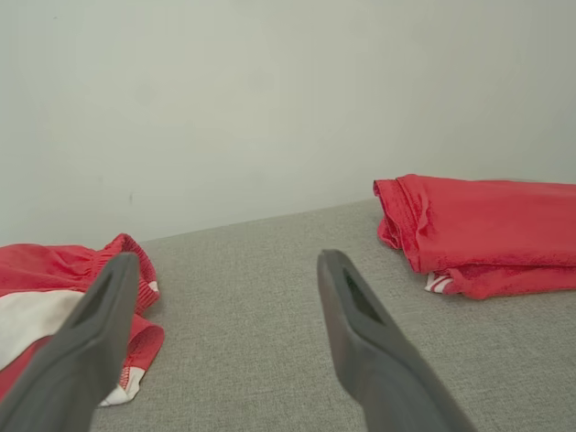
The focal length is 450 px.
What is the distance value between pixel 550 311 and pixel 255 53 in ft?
1.424

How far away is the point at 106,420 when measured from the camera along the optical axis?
246 millimetres

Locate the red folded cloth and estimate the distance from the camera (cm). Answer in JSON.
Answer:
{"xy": [537, 232], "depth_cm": 34.1}

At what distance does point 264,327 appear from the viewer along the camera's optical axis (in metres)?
0.309

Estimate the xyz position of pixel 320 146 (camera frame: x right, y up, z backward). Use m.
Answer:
(0.043, 0.093, -0.625)

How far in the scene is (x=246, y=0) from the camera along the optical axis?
551 millimetres

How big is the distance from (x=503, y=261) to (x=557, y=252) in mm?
37

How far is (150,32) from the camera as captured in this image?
1.796 ft

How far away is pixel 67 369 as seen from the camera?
0.230ft

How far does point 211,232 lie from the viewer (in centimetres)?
47.3

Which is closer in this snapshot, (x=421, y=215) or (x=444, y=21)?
(x=421, y=215)

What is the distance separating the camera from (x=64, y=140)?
577 mm

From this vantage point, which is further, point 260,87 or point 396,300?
point 260,87

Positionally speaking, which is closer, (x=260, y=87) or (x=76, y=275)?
(x=76, y=275)

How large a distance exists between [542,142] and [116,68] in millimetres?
580

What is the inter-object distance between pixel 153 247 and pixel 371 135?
336 millimetres

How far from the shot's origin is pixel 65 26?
0.531 meters

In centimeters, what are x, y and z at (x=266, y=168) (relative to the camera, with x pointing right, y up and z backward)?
(-3.0, 6.5, -62.7)
